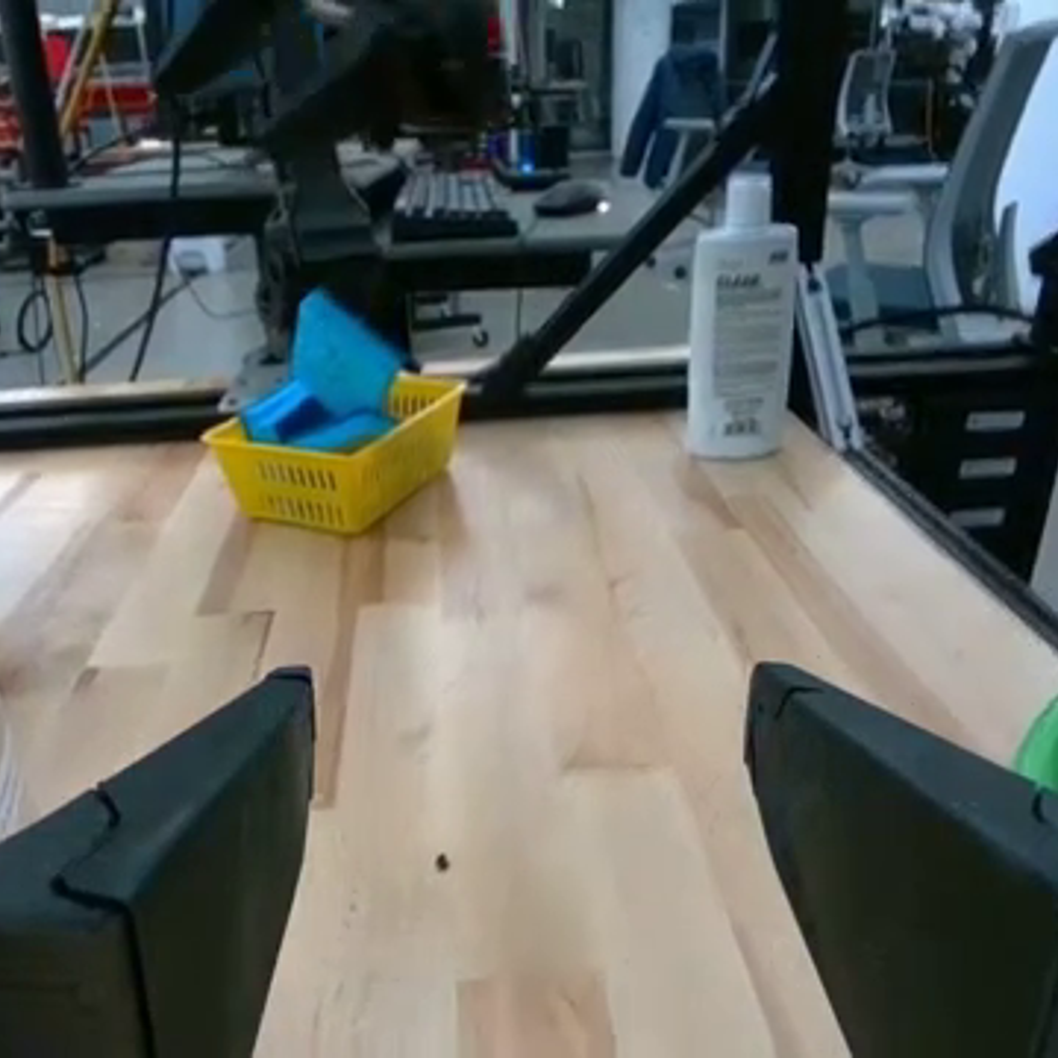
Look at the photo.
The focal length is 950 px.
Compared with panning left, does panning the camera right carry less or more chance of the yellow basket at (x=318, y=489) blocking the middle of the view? less
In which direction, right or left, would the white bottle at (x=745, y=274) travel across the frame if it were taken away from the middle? right
